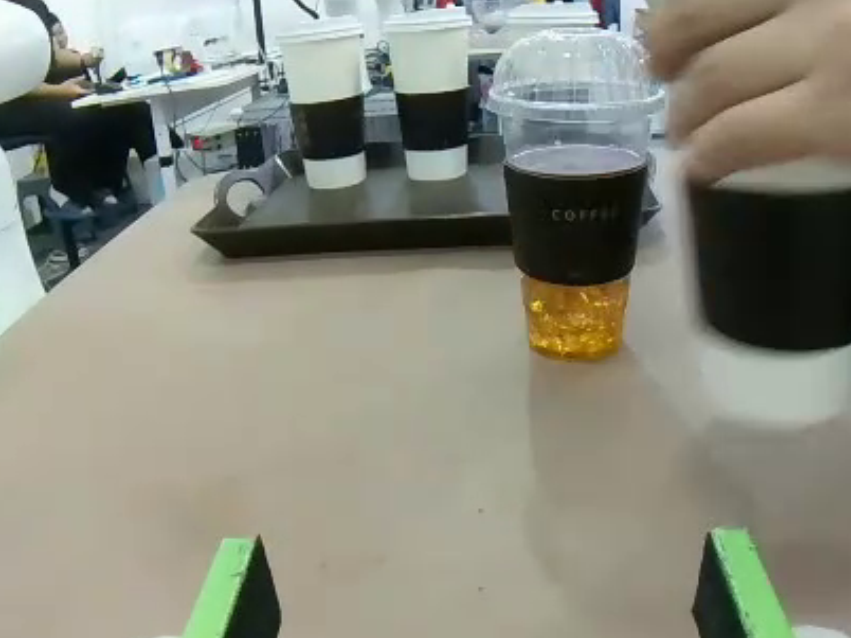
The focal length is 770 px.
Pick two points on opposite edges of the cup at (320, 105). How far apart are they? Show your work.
True size: about 7.4 cm
Endpoints: (290, 111), (363, 98)
Size in pixels = sqrt((363 - 290)^2 + (111 - 98)^2) = 74 px
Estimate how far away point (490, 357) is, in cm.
44.0
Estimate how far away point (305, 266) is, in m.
0.591
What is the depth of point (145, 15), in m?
2.065
